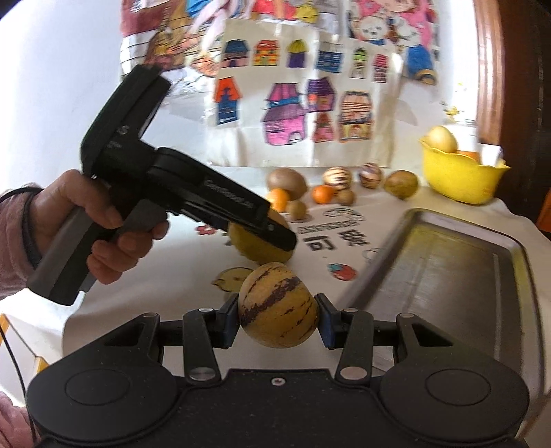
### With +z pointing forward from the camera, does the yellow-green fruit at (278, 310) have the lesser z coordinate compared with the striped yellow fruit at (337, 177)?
yes

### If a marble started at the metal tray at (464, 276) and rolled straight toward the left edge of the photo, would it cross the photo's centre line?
yes

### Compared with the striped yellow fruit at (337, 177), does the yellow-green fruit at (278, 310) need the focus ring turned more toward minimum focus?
yes

